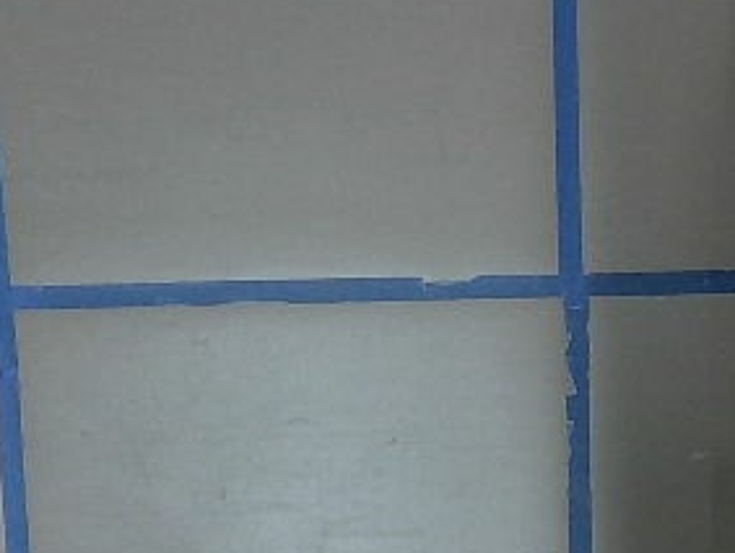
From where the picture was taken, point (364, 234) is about 0.505 meters away.
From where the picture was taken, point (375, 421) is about 0.509 meters away.
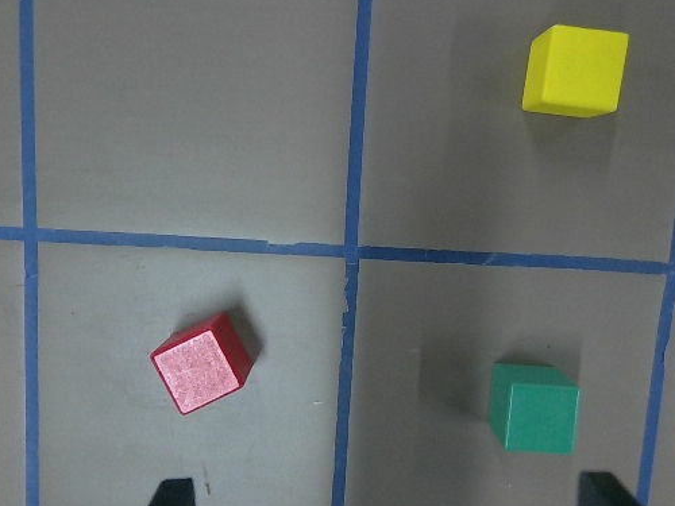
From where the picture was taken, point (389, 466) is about 0.486 meters away.
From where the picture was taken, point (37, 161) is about 0.455 meters away.
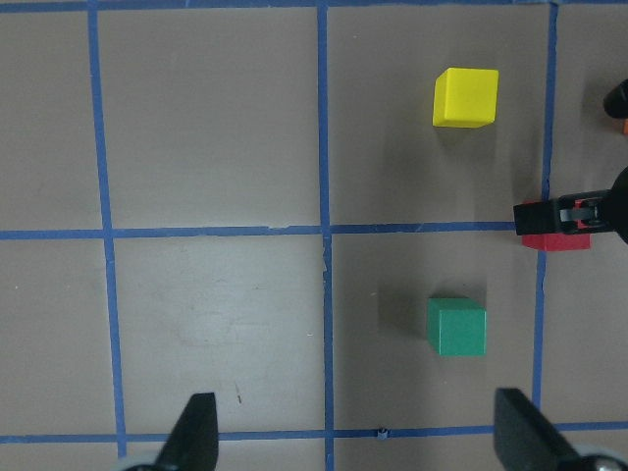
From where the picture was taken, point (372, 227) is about 0.500 meters away.
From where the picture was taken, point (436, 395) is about 0.523 meters away.
